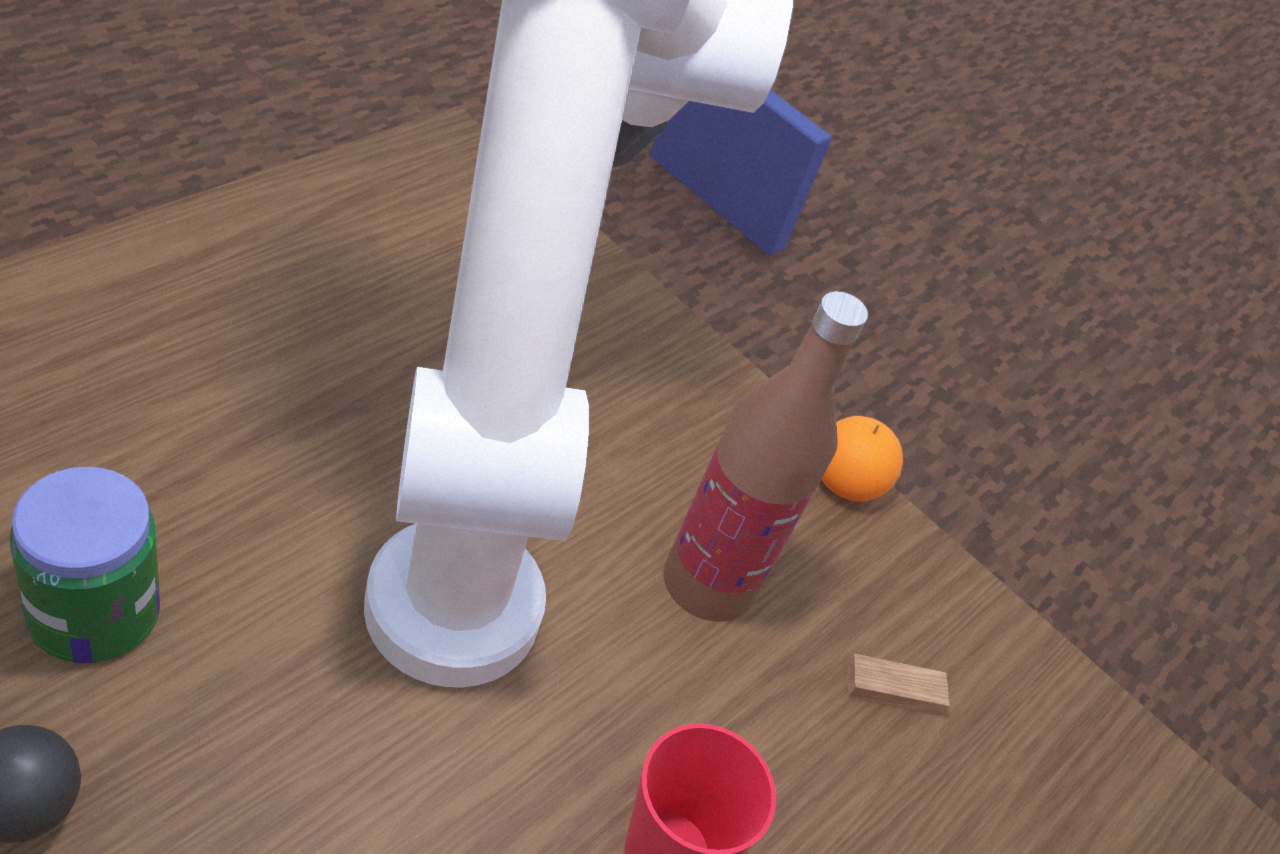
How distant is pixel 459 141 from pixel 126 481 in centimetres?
60.7

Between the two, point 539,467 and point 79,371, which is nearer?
point 539,467

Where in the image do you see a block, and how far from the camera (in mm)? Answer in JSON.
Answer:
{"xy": [897, 685], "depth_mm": 968}

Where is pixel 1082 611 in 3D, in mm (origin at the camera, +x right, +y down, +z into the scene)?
(815, 340, 2354)

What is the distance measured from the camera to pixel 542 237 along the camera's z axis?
27.53 inches

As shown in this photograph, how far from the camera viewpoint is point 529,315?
28.36 inches

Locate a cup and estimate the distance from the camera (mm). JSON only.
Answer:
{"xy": [701, 795], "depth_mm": 849}

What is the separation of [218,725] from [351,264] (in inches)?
18.15

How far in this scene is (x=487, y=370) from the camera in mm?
737

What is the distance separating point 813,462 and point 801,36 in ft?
9.40

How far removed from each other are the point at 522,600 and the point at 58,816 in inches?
12.72

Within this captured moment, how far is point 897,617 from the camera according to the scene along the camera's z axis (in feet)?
3.39

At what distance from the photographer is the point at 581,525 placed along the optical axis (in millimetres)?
1016

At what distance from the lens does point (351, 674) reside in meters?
0.88

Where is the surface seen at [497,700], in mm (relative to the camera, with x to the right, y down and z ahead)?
(-100, 192, 897)

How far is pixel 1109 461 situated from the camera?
2645 mm

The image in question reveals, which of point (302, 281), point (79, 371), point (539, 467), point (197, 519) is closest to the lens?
point (539, 467)

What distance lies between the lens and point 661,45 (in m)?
0.74
